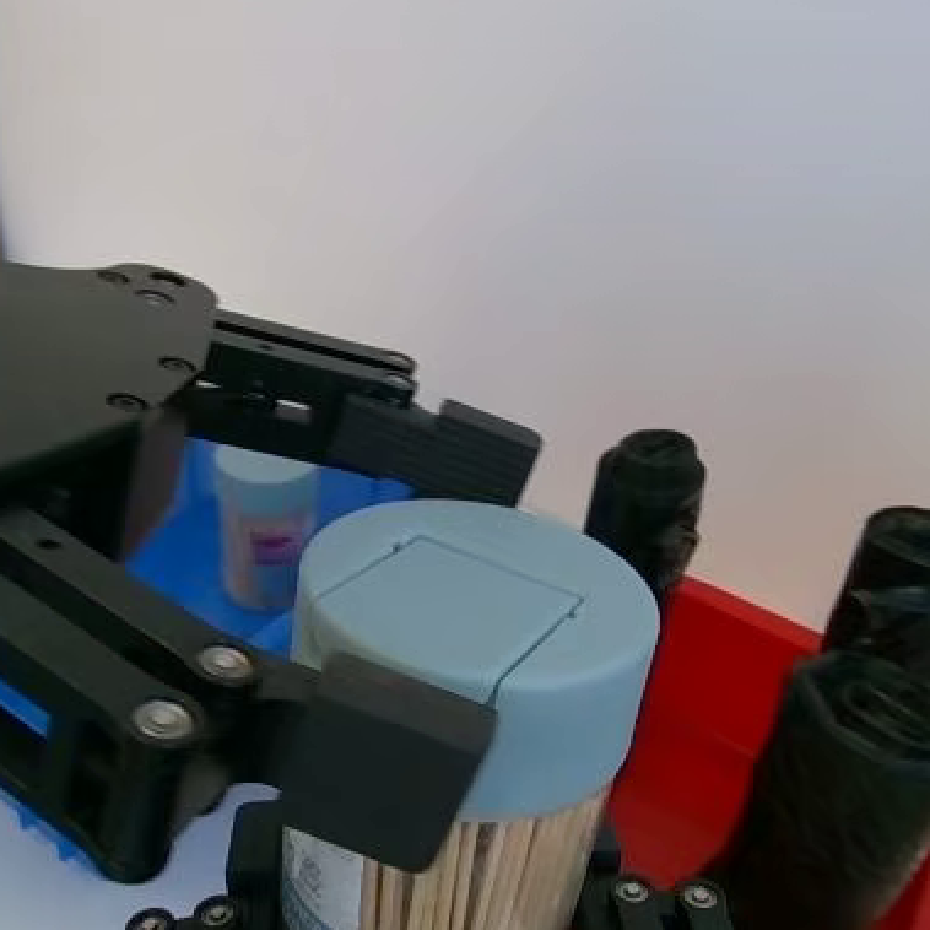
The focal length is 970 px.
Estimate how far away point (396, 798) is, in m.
0.094
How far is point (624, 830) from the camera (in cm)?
40.6
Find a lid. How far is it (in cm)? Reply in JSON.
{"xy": [479, 599], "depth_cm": 11.7}
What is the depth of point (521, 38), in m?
0.468
